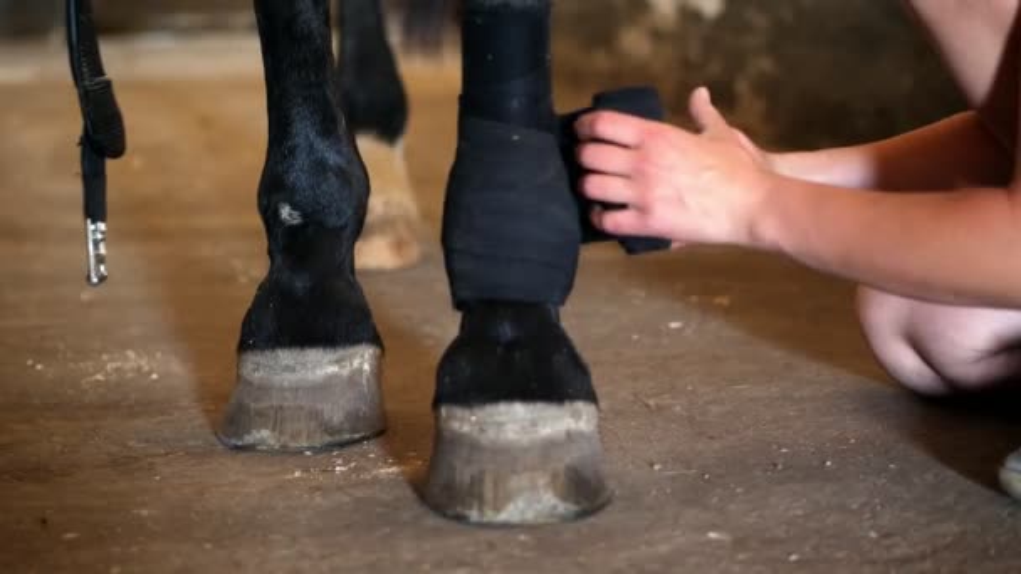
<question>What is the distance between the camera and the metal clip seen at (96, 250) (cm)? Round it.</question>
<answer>176 centimetres from the camera.</answer>
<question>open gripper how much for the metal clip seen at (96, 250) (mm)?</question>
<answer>Something like 15 millimetres.</answer>
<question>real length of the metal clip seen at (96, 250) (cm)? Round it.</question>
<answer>Around 5 centimetres, longest side.</answer>
